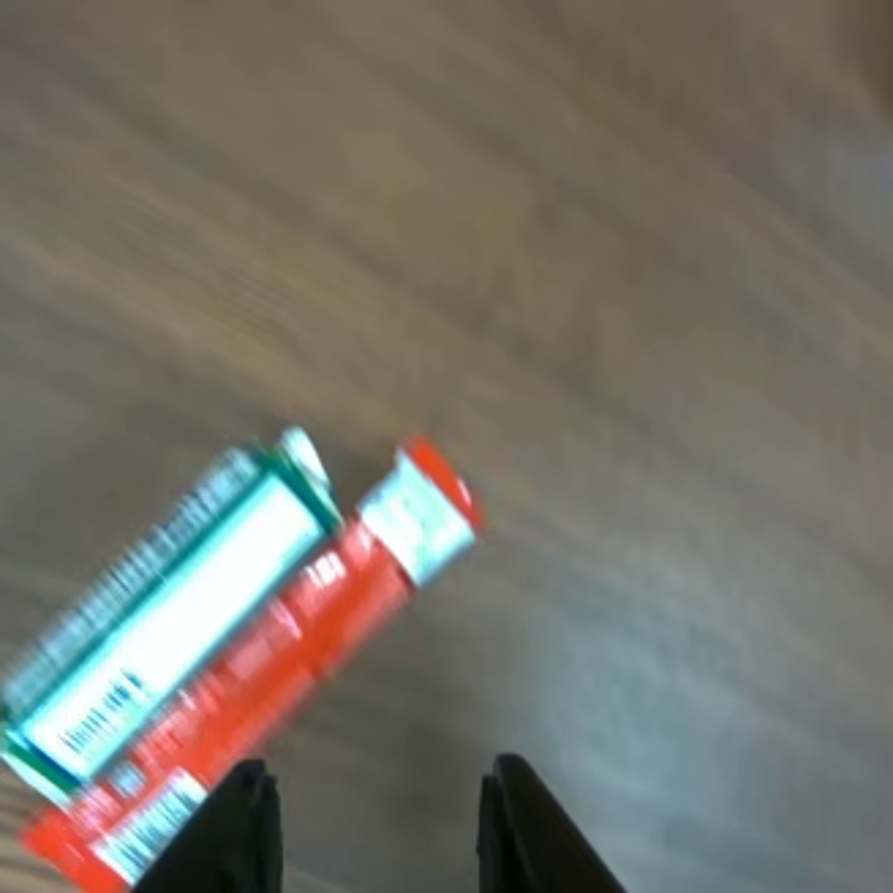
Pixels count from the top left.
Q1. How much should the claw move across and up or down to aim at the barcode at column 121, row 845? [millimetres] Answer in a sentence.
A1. The move is 70 mm to the left and 116 mm down.

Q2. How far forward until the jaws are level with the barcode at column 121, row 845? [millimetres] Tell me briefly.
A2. 99 mm or so.

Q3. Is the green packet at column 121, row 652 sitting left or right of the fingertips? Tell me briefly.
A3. Easy: left.

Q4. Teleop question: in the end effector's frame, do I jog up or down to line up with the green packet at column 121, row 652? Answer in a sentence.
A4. To aim directly at the green packet at column 121, row 652, the end effector must shift, in its own frame, down.

